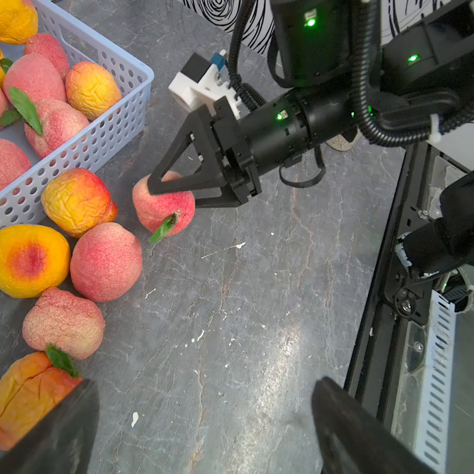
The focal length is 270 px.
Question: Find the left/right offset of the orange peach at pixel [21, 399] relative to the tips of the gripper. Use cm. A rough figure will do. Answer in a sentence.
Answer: For the fingers to line up with the orange peach at pixel [21, 399], the hand should shift 14cm left.

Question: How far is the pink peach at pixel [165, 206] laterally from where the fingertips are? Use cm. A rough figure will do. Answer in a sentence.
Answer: The off-center distance of the pink peach at pixel [165, 206] from the gripper centerline is 4cm left.

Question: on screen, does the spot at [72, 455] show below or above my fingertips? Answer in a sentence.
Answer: The spot at [72, 455] appears below the fingertips in the image.

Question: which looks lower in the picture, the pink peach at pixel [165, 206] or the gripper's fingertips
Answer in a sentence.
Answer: In the picture, the gripper's fingertips appear lower than the pink peach at pixel [165, 206].

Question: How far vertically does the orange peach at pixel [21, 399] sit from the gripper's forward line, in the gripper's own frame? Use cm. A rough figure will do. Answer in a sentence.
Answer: In the wrist camera image, the vertical offset of the orange peach at pixel [21, 399] from the gripper's pointing line is 11cm down.

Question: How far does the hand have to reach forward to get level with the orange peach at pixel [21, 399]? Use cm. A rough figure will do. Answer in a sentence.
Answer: The along-axis distance from the fingertips to the orange peach at pixel [21, 399] works out to 7cm.

